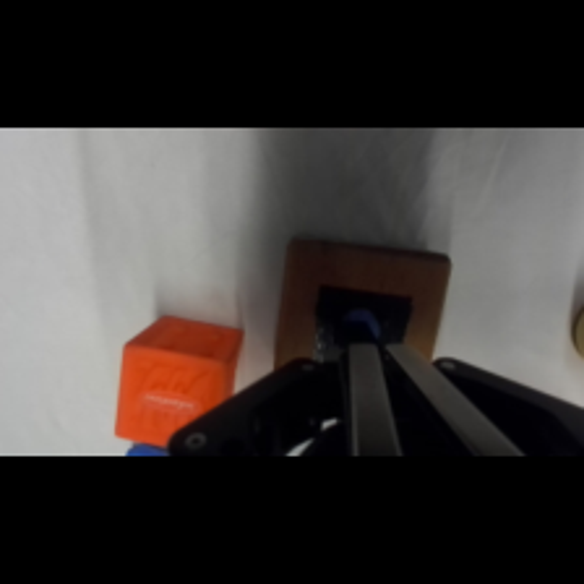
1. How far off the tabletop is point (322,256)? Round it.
About 4 cm
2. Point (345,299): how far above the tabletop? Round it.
About 4 cm
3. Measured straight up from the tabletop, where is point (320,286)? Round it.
About 4 cm
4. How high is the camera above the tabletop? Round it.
About 21 cm
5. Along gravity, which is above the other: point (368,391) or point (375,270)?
Point (368,391)
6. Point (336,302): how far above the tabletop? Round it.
About 4 cm
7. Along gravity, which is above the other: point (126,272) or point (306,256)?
Point (306,256)
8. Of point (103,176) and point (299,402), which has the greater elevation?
Point (299,402)
